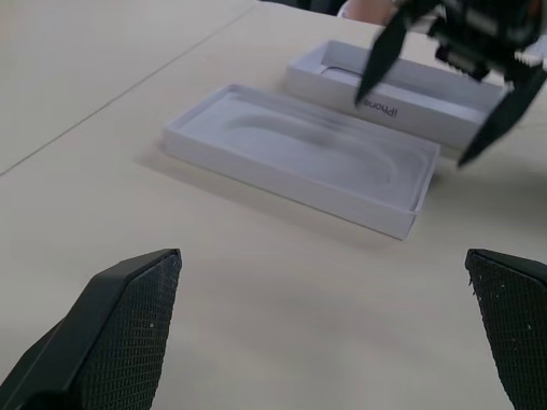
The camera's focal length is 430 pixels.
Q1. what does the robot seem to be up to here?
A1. it looks like it's handling the two open halves of a phone box, maybe packing it or putting it together.

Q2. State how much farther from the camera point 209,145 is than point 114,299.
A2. about 8 in

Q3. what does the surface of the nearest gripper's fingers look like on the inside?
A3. it's black with a fine grid-like texture.

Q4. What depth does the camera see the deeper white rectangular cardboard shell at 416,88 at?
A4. about 16 in

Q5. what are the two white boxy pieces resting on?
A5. they're both on a pale tabletop, one next to the other.

